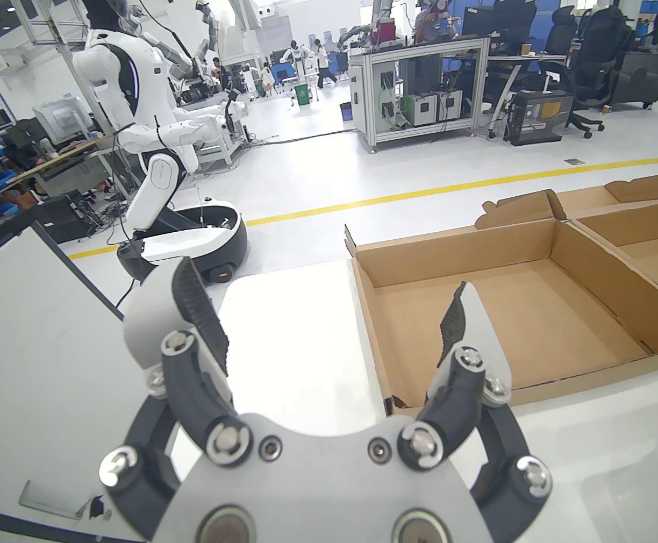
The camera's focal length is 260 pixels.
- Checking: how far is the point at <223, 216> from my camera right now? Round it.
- 1.6 m
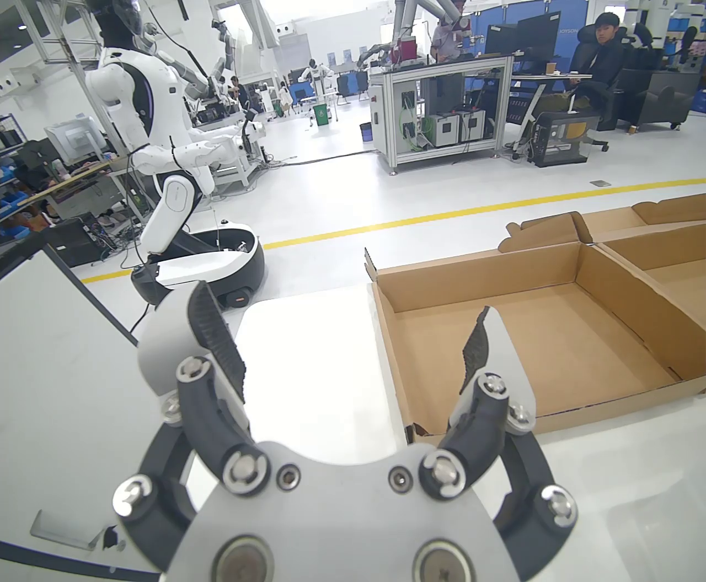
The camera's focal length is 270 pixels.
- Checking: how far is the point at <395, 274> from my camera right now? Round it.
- 0.4 m
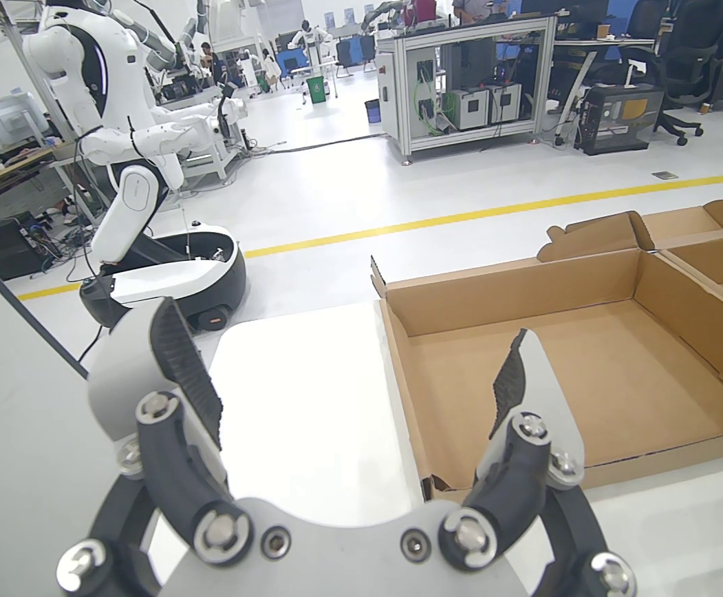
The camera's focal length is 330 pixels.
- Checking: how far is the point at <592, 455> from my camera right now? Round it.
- 0.3 m
